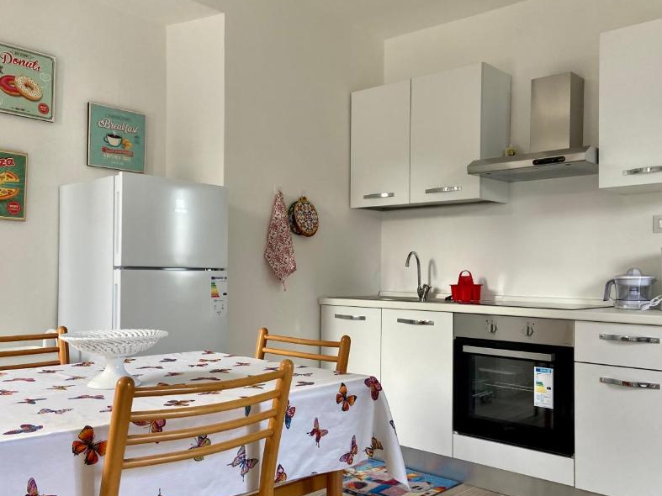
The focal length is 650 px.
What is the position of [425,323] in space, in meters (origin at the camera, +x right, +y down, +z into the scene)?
(0.51, 0.41, 3.55)

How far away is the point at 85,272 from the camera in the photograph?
302cm

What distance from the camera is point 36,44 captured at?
3.19 meters

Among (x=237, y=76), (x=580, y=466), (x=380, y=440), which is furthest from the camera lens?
(x=237, y=76)

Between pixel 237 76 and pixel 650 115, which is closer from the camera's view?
pixel 650 115

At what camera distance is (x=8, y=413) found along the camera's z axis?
1.40 metres

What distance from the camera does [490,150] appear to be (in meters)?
3.78

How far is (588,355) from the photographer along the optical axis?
2.94 metres

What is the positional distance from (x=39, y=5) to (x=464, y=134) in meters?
2.31

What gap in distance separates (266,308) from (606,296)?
5.99 feet

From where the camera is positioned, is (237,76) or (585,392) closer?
(585,392)

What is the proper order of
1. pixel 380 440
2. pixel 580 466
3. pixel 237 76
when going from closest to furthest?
pixel 380 440
pixel 580 466
pixel 237 76

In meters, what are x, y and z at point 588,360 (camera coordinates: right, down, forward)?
(1.17, 0.51, 2.94)

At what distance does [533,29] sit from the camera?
388 centimetres

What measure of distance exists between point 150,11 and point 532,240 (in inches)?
97.9

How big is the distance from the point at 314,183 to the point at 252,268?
0.75 meters

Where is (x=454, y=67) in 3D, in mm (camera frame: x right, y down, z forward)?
(801, -1165, 4265)

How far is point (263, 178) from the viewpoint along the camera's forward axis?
374cm

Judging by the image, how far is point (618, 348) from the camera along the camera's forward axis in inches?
112

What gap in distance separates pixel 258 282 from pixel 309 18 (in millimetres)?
1674

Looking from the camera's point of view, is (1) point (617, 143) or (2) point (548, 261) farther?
(2) point (548, 261)

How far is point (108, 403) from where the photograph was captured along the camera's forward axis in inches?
59.6

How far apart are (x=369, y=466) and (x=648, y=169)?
212 cm
